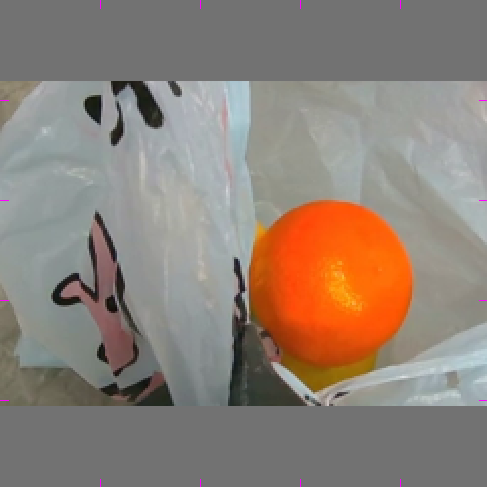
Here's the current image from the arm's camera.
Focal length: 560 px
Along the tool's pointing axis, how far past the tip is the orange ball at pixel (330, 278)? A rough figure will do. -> roughly 6 cm
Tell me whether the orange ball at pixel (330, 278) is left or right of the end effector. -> right
